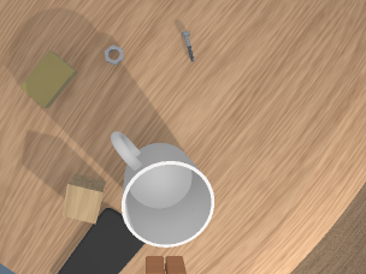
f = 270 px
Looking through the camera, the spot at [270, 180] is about 13.4 in away.
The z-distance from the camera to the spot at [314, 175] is 13.9 in.
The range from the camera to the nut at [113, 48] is 10.8 in.
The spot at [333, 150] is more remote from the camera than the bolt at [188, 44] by 2.5 in.
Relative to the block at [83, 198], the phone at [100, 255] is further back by 1.8 in.
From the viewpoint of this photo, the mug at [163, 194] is 12.4 in away.
